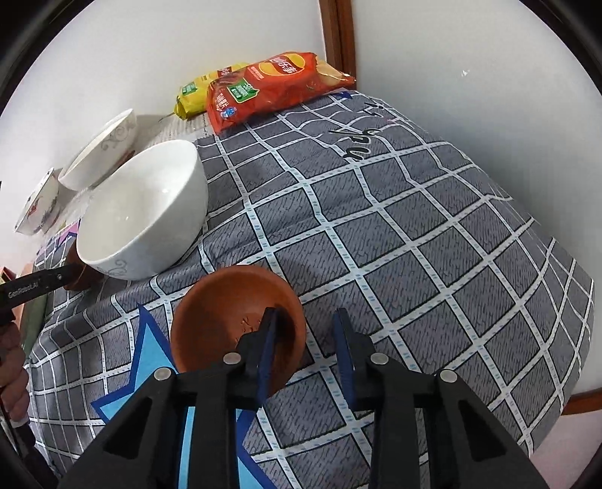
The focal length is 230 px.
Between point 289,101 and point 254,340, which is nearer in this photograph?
point 254,340

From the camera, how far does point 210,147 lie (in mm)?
238

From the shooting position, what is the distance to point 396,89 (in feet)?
1.124

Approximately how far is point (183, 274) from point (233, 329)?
0.185ft

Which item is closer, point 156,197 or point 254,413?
point 254,413

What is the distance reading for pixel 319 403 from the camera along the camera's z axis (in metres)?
0.102

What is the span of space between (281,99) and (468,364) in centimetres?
31.9

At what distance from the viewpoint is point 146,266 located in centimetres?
12.1

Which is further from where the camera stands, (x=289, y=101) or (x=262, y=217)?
(x=289, y=101)

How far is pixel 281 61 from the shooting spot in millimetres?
236

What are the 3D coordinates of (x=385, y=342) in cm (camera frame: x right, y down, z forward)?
(4.3, 4.6, 11.4)

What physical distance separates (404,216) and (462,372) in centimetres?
11.3

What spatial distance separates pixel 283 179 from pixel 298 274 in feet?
0.248

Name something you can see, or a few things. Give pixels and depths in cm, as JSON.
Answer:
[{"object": "white bowl", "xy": [146, 210], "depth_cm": 17.0}, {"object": "cloth", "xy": [413, 244], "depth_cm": 14.2}]

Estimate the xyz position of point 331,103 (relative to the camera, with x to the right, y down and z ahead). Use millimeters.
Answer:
(35, -211, 270)

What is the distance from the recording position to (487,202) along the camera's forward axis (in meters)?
0.144

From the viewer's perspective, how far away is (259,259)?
0.486ft

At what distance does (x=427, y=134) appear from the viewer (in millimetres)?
193
